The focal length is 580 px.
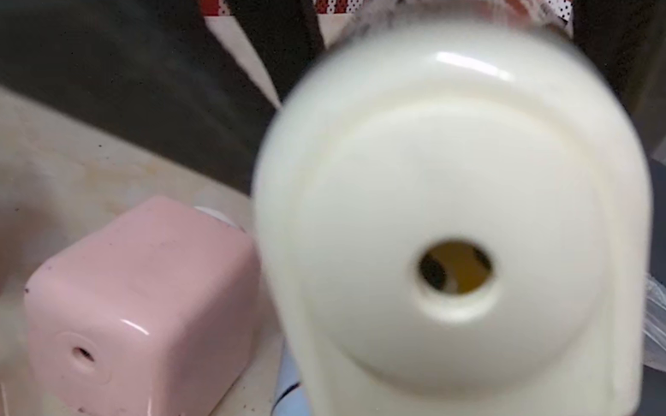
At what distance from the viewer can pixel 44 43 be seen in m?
0.07

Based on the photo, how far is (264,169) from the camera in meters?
0.07

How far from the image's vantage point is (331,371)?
7.4cm

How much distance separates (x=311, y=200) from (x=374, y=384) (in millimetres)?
25

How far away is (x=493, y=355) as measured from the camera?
6.5 centimetres

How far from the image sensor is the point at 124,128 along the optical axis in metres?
0.08

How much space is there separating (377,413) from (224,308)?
166mm

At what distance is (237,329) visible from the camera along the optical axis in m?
0.25

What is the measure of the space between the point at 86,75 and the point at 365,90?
2.9cm

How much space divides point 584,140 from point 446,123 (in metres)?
0.01

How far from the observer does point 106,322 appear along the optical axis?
0.22 meters

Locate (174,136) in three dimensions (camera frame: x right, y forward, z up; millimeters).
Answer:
(-18, 76, 8)

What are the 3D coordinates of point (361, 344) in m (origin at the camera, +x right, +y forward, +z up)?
(0.004, 0.069, -0.015)

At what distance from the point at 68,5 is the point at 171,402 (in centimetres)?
19.5

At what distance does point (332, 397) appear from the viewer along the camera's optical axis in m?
0.08

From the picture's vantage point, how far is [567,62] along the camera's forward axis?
0.06 m

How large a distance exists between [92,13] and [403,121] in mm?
30

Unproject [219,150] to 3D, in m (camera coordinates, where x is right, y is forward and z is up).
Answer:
(-0.013, 0.078, 0.007)
